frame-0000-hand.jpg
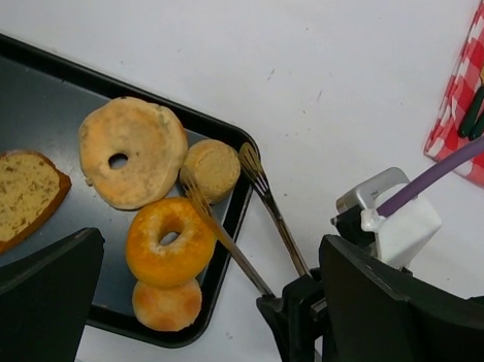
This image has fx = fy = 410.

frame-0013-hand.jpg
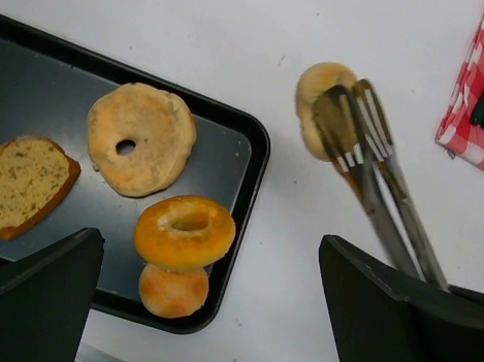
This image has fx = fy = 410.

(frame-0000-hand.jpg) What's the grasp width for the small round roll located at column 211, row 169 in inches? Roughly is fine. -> 2 in
